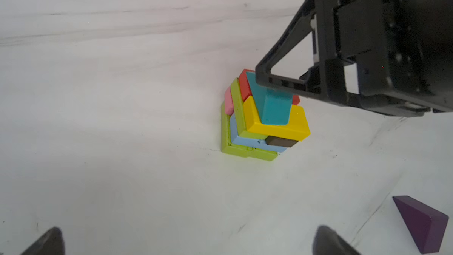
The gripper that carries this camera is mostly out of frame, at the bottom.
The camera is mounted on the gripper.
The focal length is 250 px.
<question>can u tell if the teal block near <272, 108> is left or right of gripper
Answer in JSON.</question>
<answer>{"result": "right"}</answer>
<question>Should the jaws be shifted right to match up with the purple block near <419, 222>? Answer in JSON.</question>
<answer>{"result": true}</answer>
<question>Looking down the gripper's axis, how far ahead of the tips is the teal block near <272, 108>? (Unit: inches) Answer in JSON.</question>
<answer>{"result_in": 5.6}</answer>
